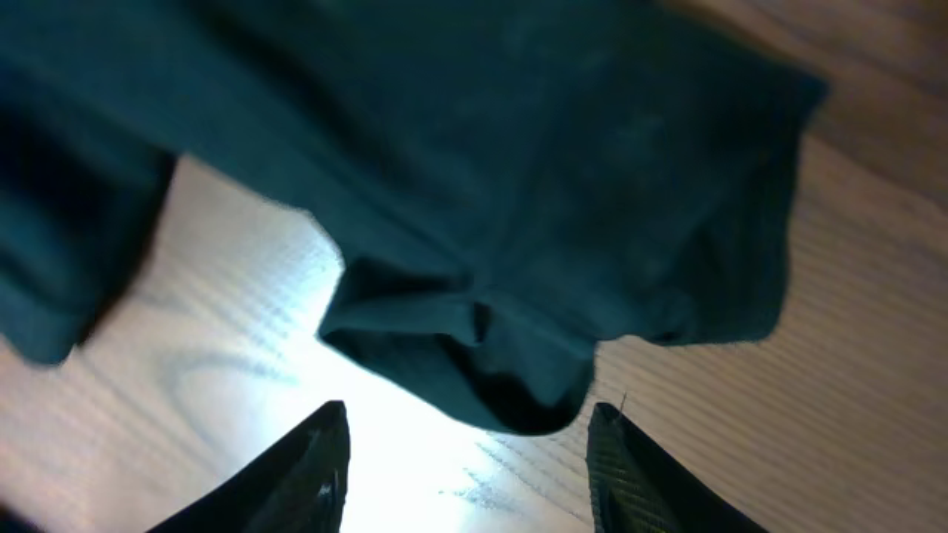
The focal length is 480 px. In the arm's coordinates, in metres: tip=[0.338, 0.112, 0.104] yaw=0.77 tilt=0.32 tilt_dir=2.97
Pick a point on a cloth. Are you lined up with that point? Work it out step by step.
Cloth: pixel (531, 148)
Spot straight below the gripper: (519, 308)
Error right in the picture ≈ 0.003 m
Error up in the picture ≈ 0.063 m
Picture right, in the arm's axes = (cos(yaw), sin(yaw)) = (cos(0.77), sin(0.77)) = (0.718, 0.696)
Picture up, in the arm's axes = (-sin(yaw), cos(yaw)) = (-0.696, 0.718)
Move = error right × picture right + error up × picture up = 0.003 × (0.718, 0.696) + 0.063 × (-0.696, 0.718) = (-0.042, 0.047) m
Goal = tip + move = (0.338, 0.112) + (-0.042, 0.047) = (0.296, 0.159) m
Length of the move = √((-0.042)² + 0.047²) = 0.063 m
Lined up (within 0.02 m)? 0.063 ≥ 0.02, so no
